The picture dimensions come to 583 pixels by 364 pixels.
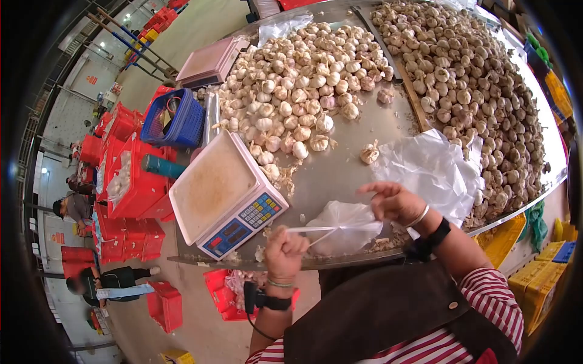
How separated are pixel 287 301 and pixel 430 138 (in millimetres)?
556

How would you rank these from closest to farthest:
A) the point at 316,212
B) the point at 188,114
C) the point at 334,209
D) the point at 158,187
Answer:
the point at 334,209 < the point at 316,212 < the point at 188,114 < the point at 158,187

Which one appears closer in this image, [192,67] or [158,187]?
[192,67]

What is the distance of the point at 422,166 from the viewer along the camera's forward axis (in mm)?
442

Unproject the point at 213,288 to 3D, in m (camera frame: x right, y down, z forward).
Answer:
(-0.628, 0.774, 1.117)

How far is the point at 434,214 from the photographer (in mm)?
276

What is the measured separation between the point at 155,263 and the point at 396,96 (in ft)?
8.626

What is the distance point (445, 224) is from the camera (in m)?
0.260

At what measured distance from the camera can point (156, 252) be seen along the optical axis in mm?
1592

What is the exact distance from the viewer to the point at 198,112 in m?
0.663

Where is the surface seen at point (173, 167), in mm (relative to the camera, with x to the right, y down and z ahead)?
(-484, -63, 603)

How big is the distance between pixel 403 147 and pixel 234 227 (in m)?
0.554

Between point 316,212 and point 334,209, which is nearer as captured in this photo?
point 334,209

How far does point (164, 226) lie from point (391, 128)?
2.408 metres

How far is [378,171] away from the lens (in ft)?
1.628

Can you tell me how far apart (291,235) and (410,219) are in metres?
0.226

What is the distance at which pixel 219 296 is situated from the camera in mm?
1104

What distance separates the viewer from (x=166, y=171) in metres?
0.567

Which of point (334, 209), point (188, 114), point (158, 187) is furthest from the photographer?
point (158, 187)

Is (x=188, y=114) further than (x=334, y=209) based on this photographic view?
Yes

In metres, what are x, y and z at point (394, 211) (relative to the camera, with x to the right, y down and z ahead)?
(0.176, 0.051, 0.306)

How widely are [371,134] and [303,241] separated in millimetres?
382

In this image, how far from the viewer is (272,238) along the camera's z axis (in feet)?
1.119
